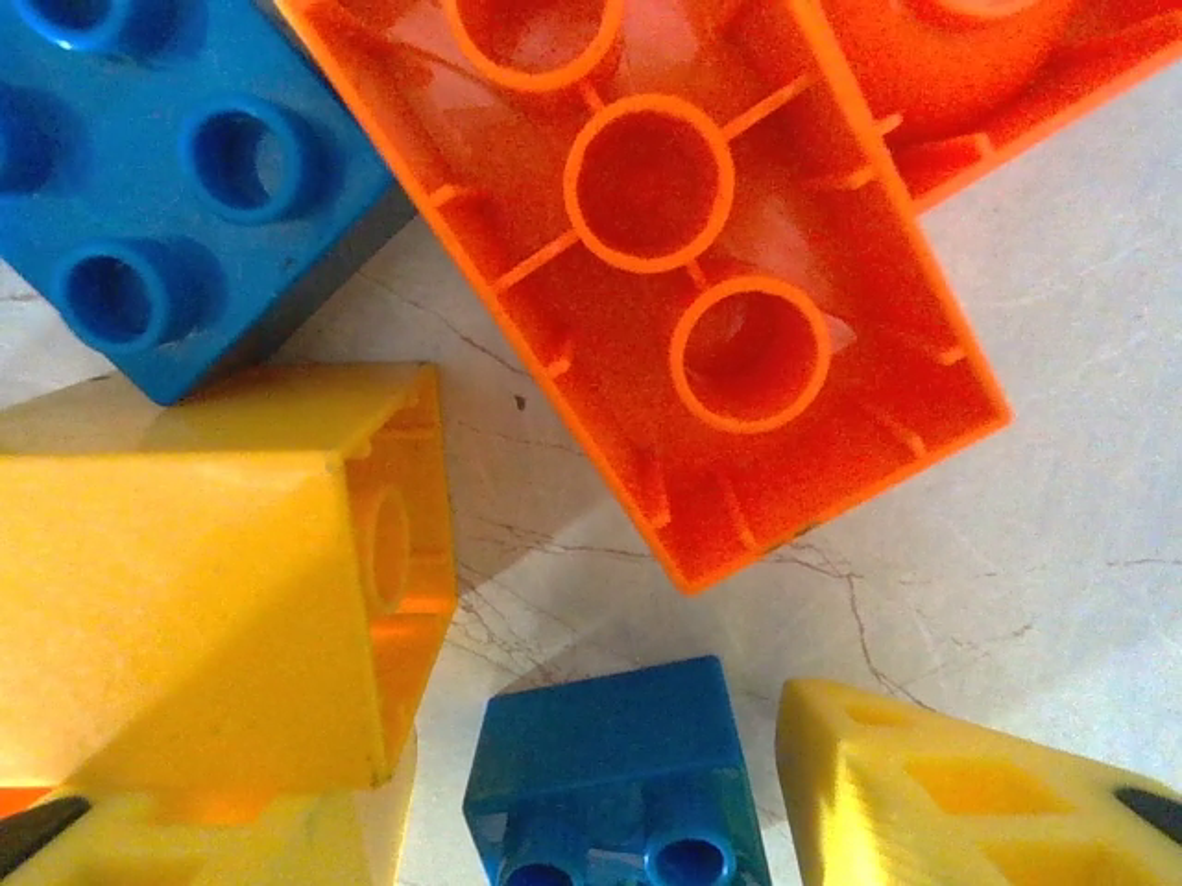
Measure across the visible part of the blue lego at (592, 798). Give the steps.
Real size ≈ 3.1 cm
Endpoints: (465, 823), (746, 768)
Size in the image = √((746 - 465)² + (823 - 768)²) = 286 px
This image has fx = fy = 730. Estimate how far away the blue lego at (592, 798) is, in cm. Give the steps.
Distance = focal length × real size / size in the image = 730 × 3.1 / 286 = 7.9 cm
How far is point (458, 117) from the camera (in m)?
0.070
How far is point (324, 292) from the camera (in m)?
0.075
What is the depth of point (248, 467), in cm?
5.4
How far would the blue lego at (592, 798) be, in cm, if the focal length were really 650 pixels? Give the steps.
Distance = focal length × real size / size in the image = 650 × 3.1 / 286 = 7.0 cm
